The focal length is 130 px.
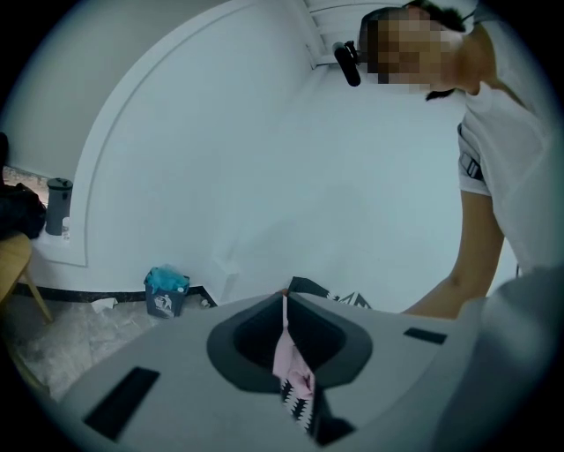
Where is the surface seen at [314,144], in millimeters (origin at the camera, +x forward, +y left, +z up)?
(855, -224, 585)

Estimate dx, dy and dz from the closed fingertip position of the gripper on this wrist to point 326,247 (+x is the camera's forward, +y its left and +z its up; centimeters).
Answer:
(63.0, -24.3, -7.2)

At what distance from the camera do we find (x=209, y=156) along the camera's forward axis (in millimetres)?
683

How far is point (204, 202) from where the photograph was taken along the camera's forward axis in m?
0.779

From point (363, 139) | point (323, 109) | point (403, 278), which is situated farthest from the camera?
point (323, 109)

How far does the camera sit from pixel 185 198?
67.0 cm

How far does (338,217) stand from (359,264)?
0.286m

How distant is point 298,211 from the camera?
84.1 centimetres

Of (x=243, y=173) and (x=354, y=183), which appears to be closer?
(x=354, y=183)

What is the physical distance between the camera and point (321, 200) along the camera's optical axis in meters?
0.787

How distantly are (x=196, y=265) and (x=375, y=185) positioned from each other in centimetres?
132.5

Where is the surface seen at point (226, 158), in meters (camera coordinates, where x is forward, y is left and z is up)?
(0.774, 0.363, 0.438)

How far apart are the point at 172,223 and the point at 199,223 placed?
0.179m

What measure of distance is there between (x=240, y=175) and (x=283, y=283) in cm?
81.1

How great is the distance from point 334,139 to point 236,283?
130.1 cm

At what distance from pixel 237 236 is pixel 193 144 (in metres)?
0.701

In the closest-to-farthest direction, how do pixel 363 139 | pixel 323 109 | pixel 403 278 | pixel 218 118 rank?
pixel 403 278 → pixel 218 118 → pixel 363 139 → pixel 323 109

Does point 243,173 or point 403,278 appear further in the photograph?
point 243,173

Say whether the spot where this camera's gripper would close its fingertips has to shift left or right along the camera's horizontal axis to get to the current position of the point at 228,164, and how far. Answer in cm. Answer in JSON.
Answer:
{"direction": "left", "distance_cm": 36.8}

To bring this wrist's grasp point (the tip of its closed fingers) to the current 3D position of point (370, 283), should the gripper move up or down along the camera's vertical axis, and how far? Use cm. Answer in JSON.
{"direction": "down", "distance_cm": 26.0}

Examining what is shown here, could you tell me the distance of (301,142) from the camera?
898mm

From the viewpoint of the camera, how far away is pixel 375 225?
2.089 ft

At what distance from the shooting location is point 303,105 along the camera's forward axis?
931 mm

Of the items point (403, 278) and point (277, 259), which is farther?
point (277, 259)

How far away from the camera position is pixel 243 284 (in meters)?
0.960

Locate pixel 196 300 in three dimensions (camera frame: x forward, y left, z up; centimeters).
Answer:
(91.8, 72.1, -62.8)

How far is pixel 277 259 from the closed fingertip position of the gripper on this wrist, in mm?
773
